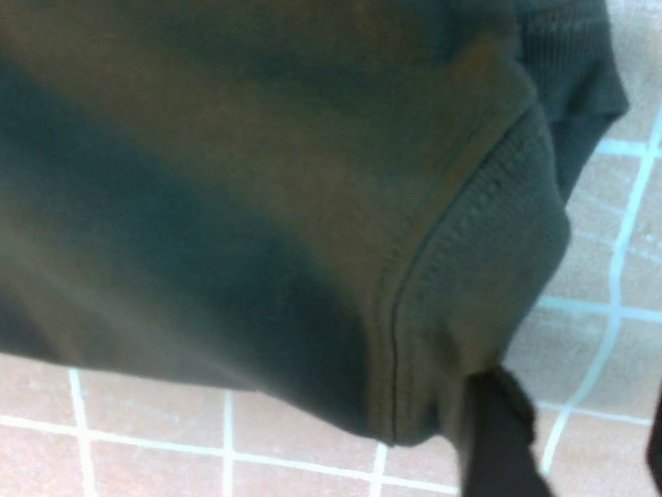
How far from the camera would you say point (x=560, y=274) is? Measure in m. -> About 0.151m.
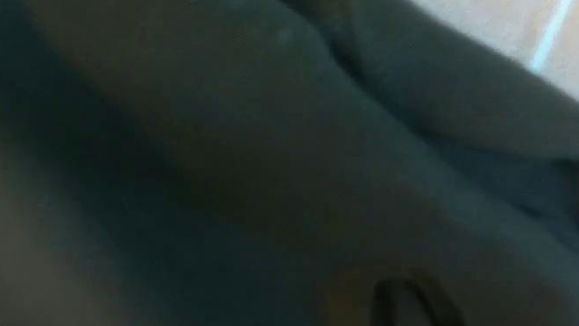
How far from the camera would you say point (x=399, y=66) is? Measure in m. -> About 0.185m.
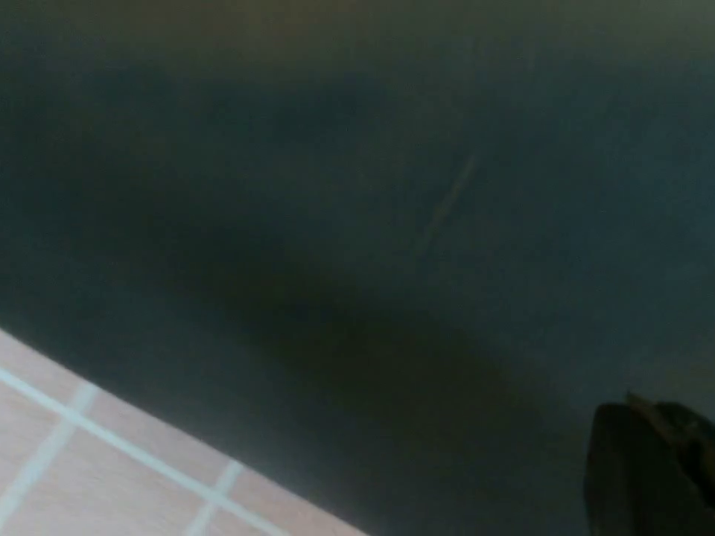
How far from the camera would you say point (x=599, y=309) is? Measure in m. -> About 0.180m.
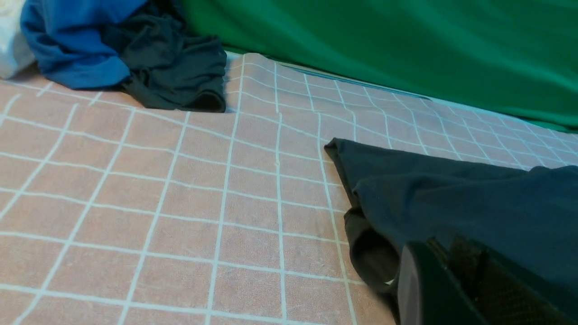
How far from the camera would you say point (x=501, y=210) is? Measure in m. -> About 0.376m.
